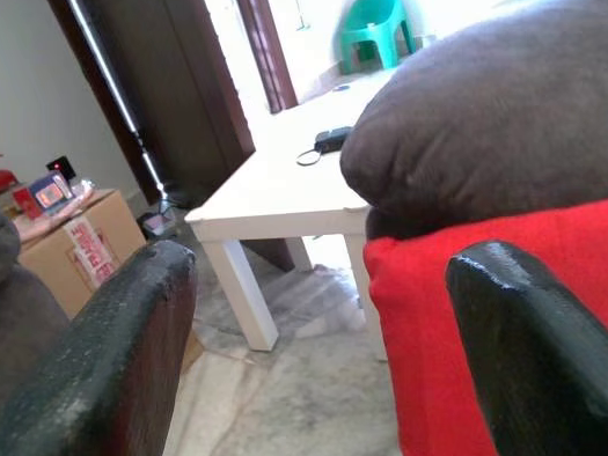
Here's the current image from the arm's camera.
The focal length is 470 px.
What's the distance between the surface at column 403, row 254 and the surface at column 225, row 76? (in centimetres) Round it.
77
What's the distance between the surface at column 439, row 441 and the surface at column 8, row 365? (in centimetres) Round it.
50
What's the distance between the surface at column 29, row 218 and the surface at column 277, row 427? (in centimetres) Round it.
59
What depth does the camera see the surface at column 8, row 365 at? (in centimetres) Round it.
54
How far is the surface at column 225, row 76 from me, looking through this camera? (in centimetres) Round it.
101
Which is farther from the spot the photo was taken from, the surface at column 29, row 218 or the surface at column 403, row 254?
surface at column 29, row 218
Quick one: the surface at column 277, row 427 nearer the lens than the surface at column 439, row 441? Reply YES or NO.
NO
